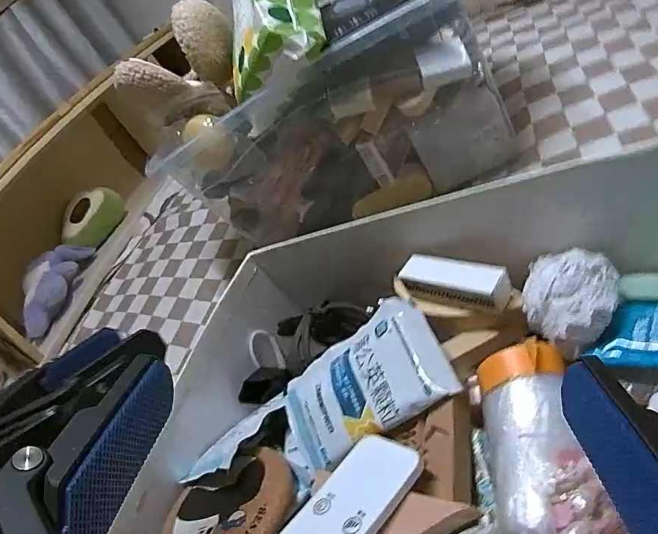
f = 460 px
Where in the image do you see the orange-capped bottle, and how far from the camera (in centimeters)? (523, 430), 16.3 centimetres
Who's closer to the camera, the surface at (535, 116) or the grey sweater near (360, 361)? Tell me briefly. I don't see the grey sweater anywhere in the frame.
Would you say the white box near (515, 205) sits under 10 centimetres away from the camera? No
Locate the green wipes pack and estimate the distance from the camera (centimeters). (276, 3), 34.0 centimetres
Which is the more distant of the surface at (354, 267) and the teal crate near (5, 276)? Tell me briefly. This image doesn't seem to have a teal crate in it.
